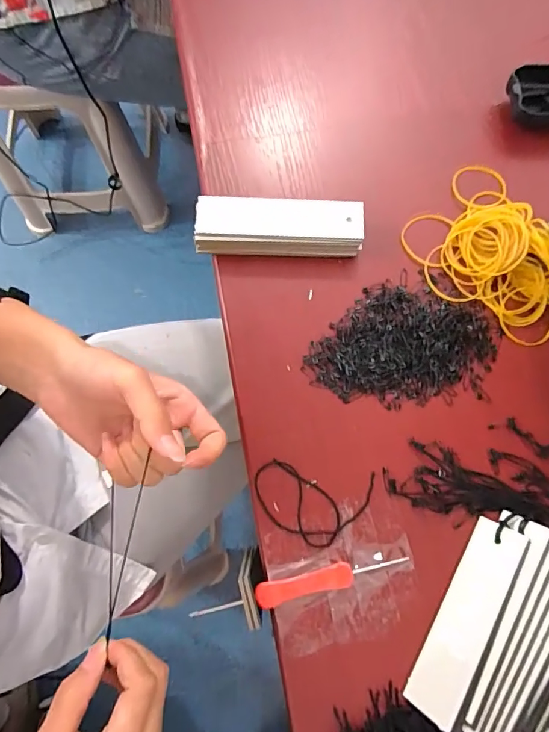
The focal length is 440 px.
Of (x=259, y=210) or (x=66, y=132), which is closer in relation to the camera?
(x=259, y=210)

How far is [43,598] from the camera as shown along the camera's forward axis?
401 millimetres

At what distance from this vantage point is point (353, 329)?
339 millimetres

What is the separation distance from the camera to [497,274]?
34.4 centimetres

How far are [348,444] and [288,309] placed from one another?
0.372ft

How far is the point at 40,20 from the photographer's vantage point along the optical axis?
0.649 metres

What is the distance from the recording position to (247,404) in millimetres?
332

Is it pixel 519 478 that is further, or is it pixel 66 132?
pixel 66 132

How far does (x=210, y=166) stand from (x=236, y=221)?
0.253 feet

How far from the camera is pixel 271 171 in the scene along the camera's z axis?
368mm

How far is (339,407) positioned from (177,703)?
35.27 inches

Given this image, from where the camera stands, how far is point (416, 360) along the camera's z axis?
0.333 metres

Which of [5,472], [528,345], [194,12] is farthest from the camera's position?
[194,12]

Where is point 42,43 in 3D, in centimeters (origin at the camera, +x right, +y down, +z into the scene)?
(-35.6, -49.5, 67.6)

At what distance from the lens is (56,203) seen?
1.109 meters

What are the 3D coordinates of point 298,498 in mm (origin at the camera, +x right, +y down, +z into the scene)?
(17, 94, 313)

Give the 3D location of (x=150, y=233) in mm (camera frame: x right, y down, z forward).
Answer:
(-333, -357, 1185)

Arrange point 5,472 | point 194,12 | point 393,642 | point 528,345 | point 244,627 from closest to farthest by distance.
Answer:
point 393,642 → point 528,345 → point 5,472 → point 194,12 → point 244,627

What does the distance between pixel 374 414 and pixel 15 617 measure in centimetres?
36.0

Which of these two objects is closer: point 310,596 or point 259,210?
point 310,596

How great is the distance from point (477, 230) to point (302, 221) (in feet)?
0.460

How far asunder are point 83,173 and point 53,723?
55.31 inches

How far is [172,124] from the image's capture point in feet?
4.118
